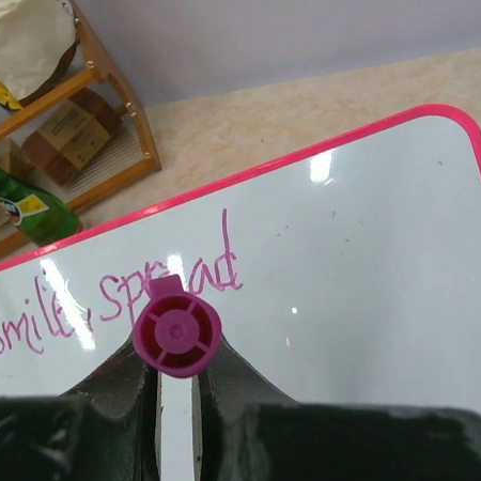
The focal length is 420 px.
depth from camera for the green Perrier bottle seen at (39, 213)
Measure in cm. Return JSON.
Answer: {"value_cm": 52.9}
How wide must the gripper open to fit around the pink-capped marker seen at (176, 330), in cm? Return JSON.
Answer: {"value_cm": 1.7}
how far apart the pink-capped marker seen at (176, 330) and the whiteboard seen at (355, 261)
Measure in cm. Return JSON.
Answer: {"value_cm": 18.4}
At what distance from the camera does the pink-capped marker seen at (176, 330) appear, in cm? Return JSON.
Answer: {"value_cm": 8.6}
Depth to the whiteboard seen at (355, 261), please. Measure in cm. Return JSON.
Answer: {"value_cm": 24.2}
